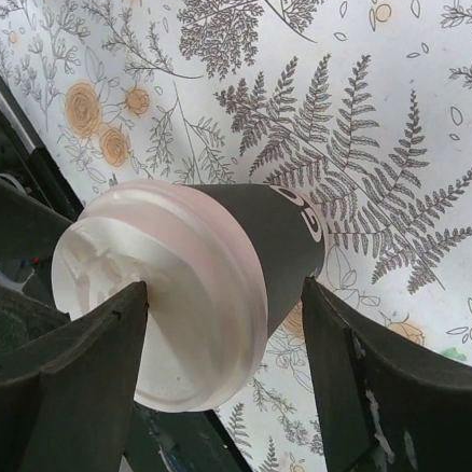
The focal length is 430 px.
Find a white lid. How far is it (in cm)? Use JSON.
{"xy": [160, 234], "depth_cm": 13.3}
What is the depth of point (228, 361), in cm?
13.6
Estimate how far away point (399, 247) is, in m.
0.214
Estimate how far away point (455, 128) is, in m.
0.190
